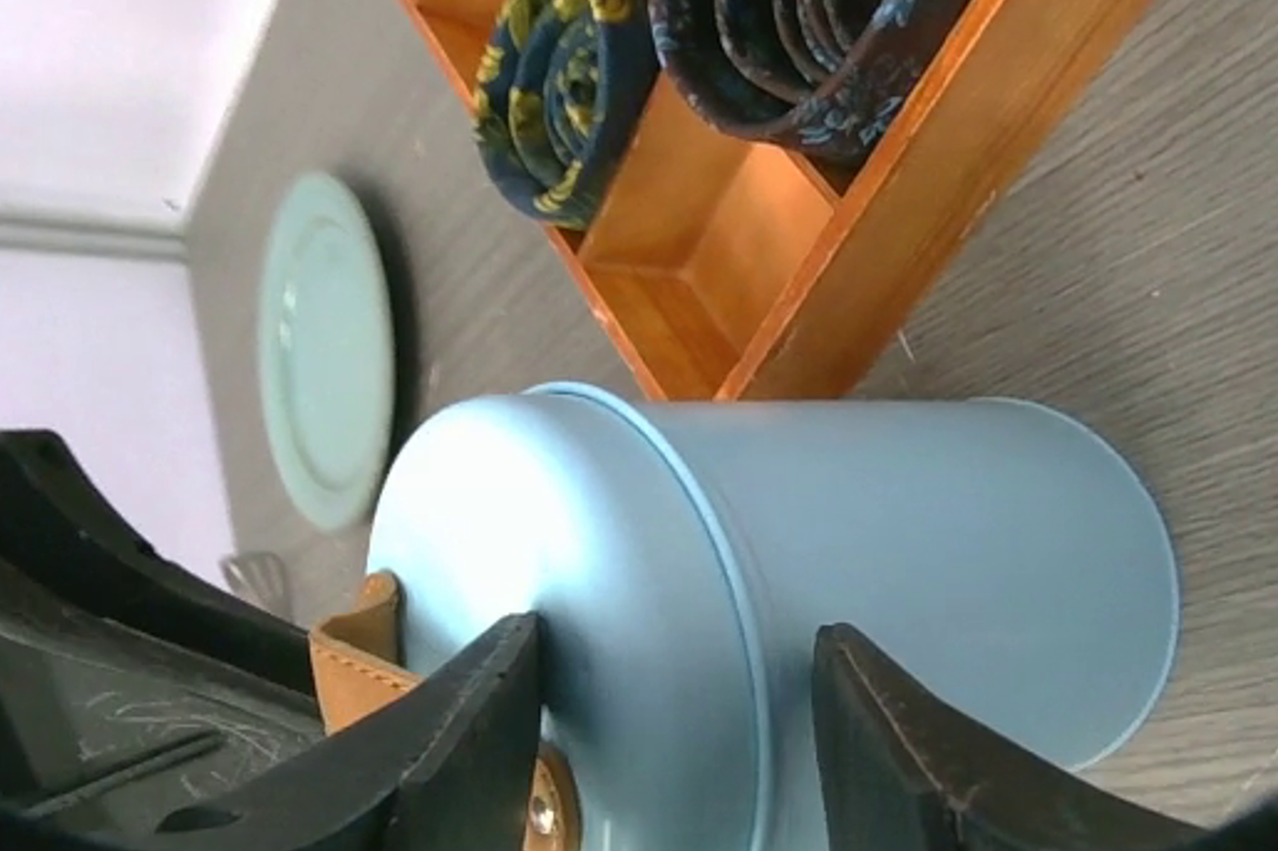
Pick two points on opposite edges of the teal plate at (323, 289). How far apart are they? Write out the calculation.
True size ≈ 21.5 cm
Edges: (326, 174), (326, 529)
Size in the image = 529 - 174 = 355 px
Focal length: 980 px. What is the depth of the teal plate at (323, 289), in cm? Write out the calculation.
Distance from the camera = focal length · true size / size in the image = 980 · 21.5 / 355 = 59.4 cm
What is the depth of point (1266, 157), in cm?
21.0
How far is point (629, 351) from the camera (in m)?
0.313
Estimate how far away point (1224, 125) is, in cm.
21.6
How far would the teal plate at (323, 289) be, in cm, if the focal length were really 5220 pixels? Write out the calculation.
Distance from the camera = focal length · true size / size in the image = 5220 · 21.5 / 355 = 316.1 cm
